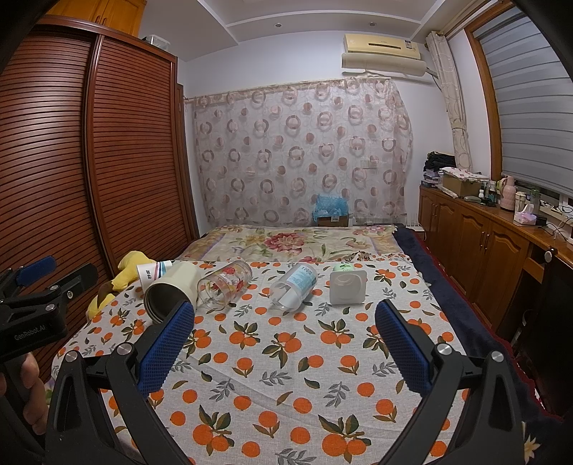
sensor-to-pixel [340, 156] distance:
7 feet
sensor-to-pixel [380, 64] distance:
5 feet
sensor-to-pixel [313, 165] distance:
7 feet
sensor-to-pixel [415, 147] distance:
6 feet
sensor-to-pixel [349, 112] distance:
6 feet
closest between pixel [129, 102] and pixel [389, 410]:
pixel [389, 410]
